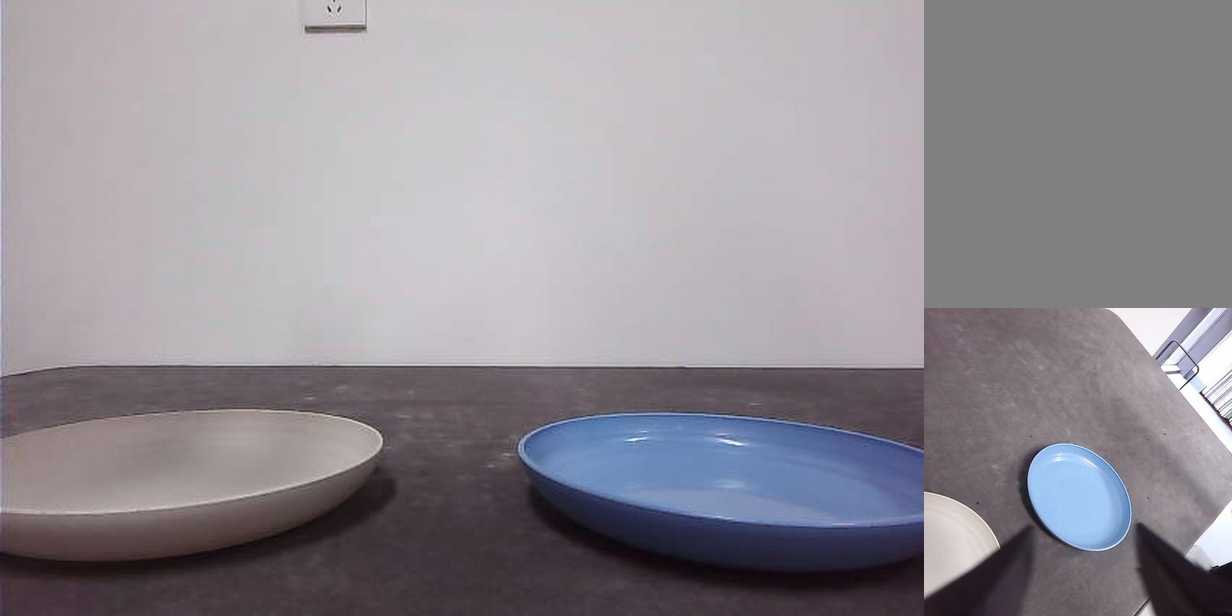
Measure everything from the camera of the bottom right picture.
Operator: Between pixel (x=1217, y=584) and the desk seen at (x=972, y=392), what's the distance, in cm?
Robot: 51.4 centimetres.
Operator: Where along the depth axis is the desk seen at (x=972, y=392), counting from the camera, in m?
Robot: 0.515 metres.
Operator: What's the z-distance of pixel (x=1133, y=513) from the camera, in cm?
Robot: 55.5 centimetres.
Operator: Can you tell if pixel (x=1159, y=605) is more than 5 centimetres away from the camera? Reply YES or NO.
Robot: YES.
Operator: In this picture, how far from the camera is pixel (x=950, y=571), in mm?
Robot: 343 millimetres.
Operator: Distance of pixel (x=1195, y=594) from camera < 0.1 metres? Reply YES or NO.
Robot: YES.
